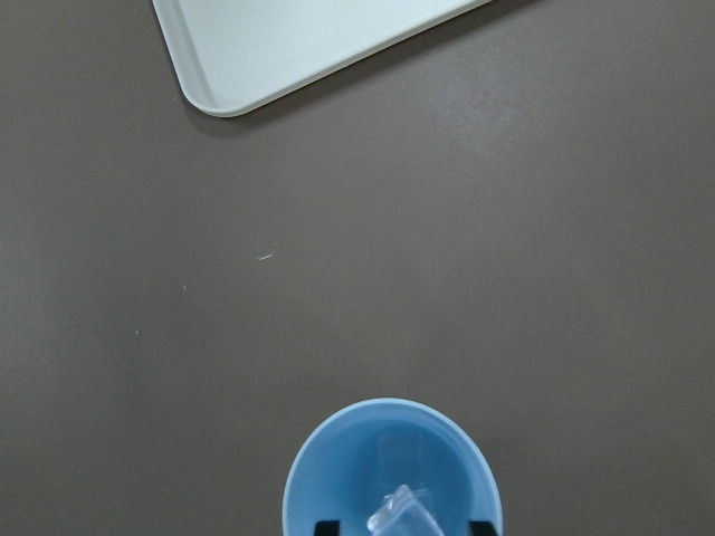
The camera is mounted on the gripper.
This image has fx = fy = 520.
spatial distance the surface at (676, 455) to the surface at (295, 79) - 29.4 centimetres
camera depth of the surface at (258, 96) - 32.9 centimetres
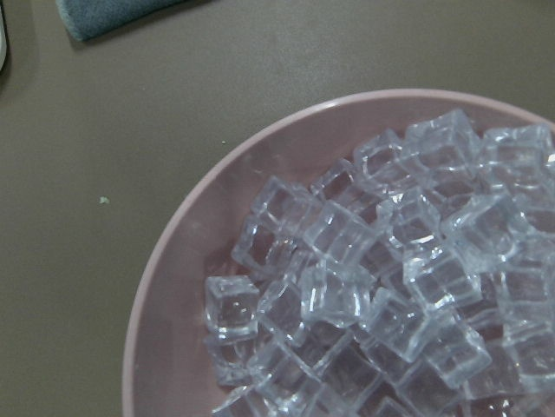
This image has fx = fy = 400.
spatial distance the surface at (355, 146) to the surface at (383, 258) - 5.1 centimetres
camera depth of the surface at (78, 204) - 25.6 centimetres
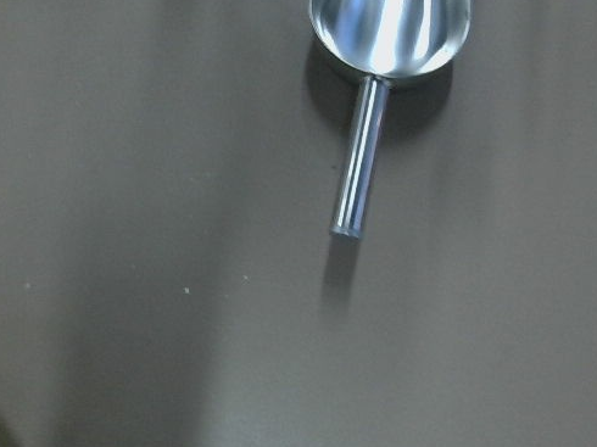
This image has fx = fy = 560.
spatial distance the surface at (474, 272) to the surface at (277, 68) - 18.3 centimetres
camera depth of the surface at (167, 106) - 36.4 centimetres
